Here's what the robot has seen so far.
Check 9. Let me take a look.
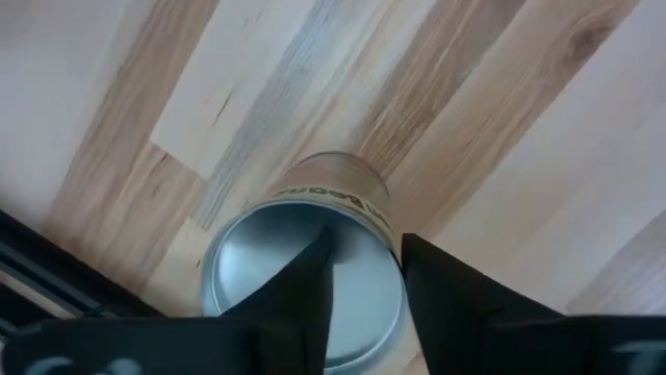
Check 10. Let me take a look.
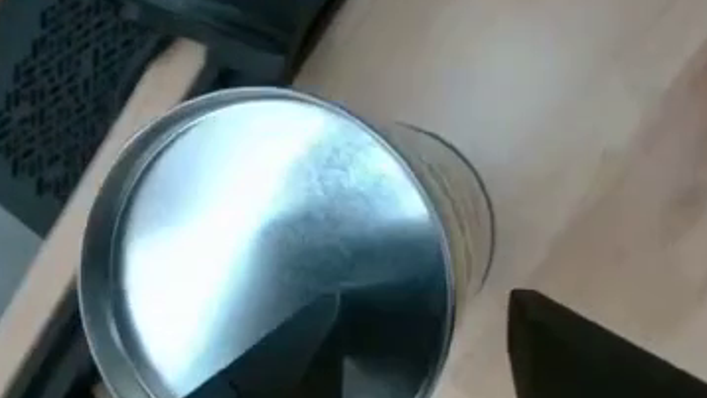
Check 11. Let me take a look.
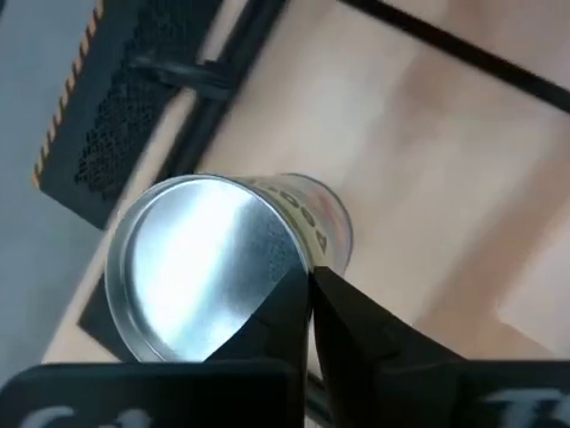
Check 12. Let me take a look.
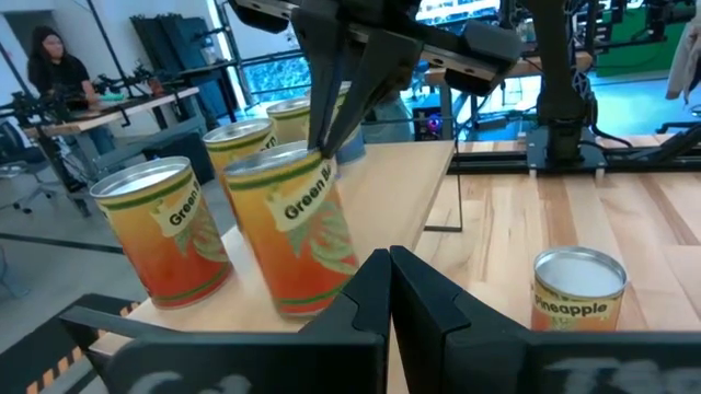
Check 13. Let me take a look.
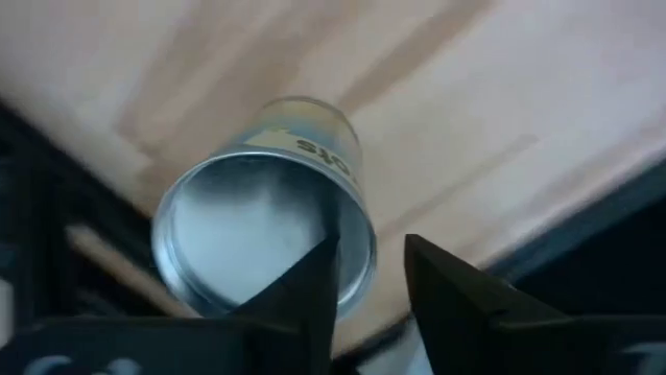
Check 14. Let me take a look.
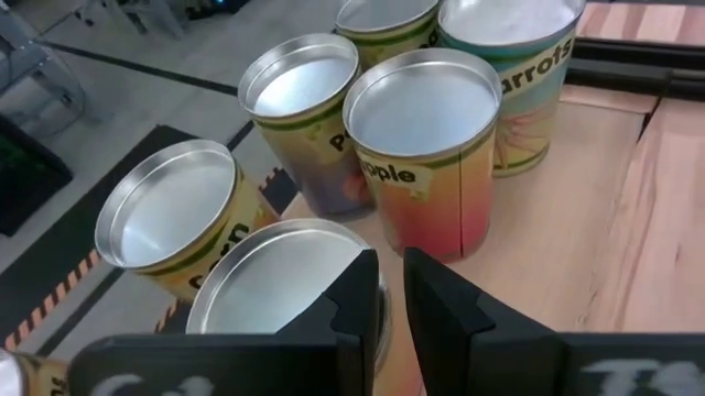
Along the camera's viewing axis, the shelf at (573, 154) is 8.8 in out.
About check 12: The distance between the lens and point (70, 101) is 108.5 in.
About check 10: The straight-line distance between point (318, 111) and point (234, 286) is 1.4 in.
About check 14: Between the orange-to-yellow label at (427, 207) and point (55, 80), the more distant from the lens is point (55, 80).
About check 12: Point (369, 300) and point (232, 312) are 8.3 in apart.
